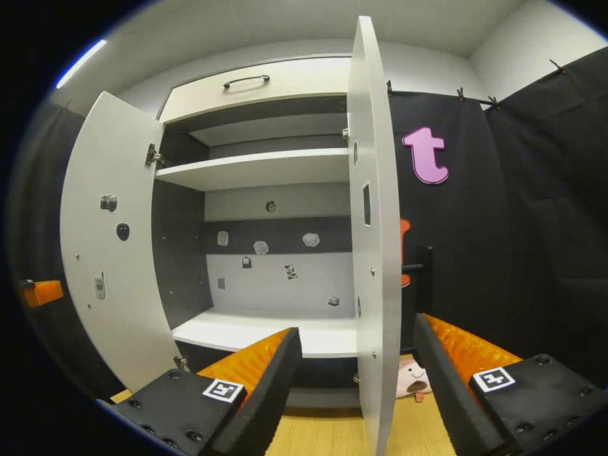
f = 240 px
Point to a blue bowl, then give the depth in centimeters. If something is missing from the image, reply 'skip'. skip
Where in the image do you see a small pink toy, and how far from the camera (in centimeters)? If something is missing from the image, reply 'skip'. (412,379), 16.6 cm
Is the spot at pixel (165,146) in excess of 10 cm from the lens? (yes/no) yes
